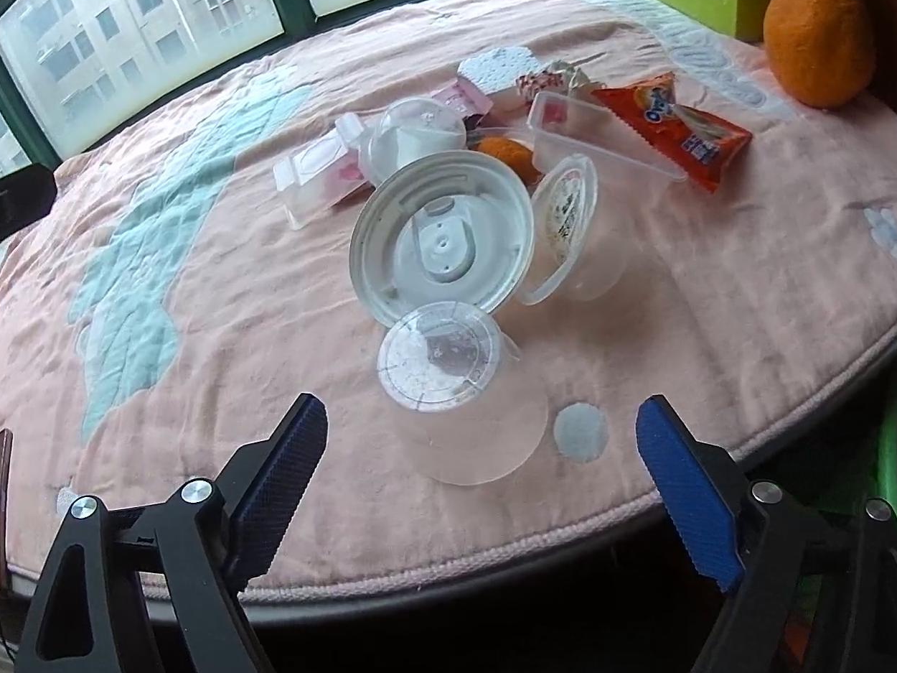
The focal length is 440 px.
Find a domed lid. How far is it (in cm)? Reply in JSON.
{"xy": [418, 133], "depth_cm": 24.7}
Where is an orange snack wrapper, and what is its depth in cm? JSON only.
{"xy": [679, 126], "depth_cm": 21.9}
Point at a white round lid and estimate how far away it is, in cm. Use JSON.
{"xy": [443, 241], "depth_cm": 21.7}
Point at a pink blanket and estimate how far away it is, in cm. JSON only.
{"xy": [730, 277], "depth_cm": 19.3}
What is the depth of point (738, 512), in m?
0.063
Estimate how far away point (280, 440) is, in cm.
8.7
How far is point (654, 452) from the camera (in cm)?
10.2
